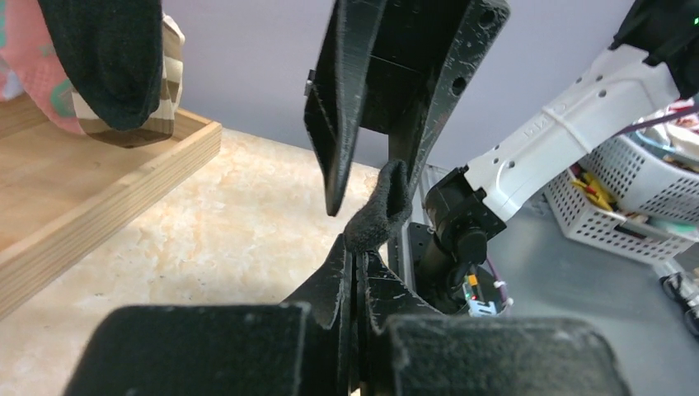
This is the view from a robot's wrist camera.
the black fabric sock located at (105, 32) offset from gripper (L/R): 6.1 in left
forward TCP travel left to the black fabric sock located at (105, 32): 5.4 in
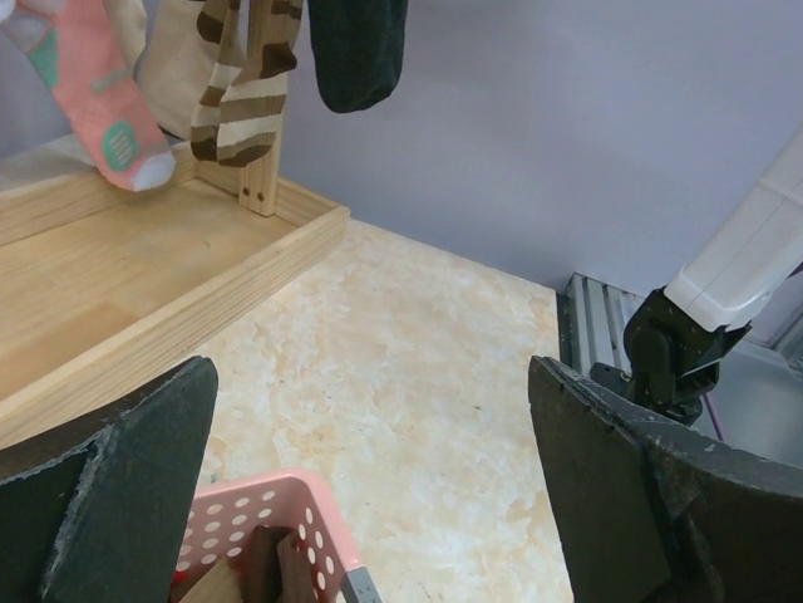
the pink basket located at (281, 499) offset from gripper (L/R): 2.0 in left
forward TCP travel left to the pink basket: 1.2 in
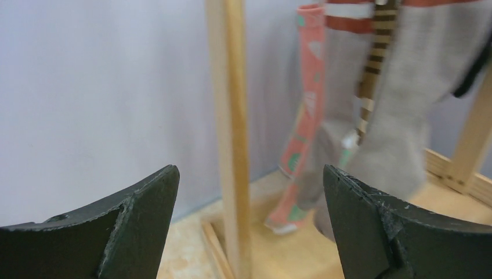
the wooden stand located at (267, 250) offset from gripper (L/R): 1.1 in right
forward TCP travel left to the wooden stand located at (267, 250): 1.9 in
